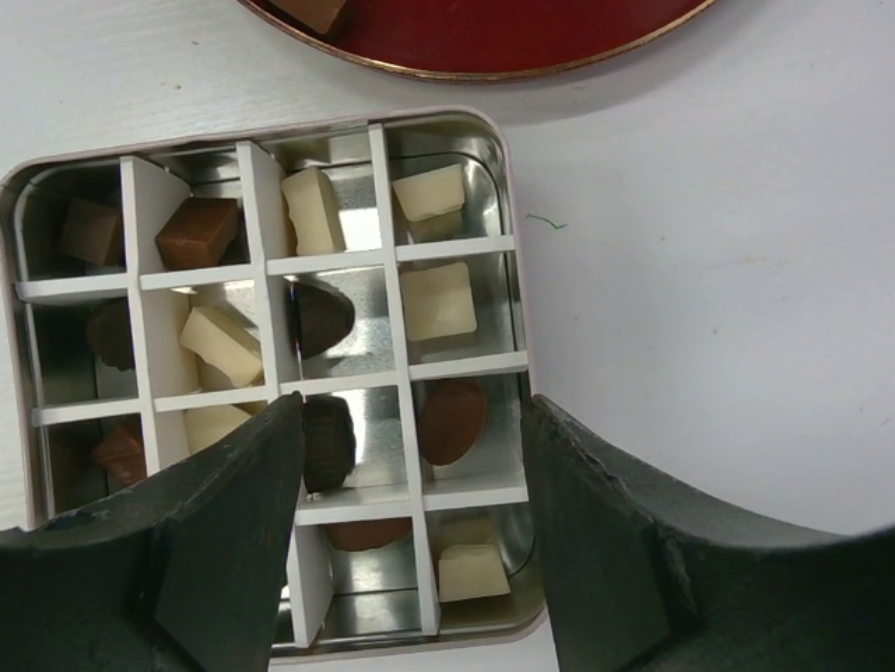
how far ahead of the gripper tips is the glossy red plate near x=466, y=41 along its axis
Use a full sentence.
The gripper's remaining advance to be level with the glossy red plate is 0.176 metres.
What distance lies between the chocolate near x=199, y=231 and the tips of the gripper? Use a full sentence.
The separation between the fingertips and the chocolate near x=199, y=231 measures 0.125 metres.
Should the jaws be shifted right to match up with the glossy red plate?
yes
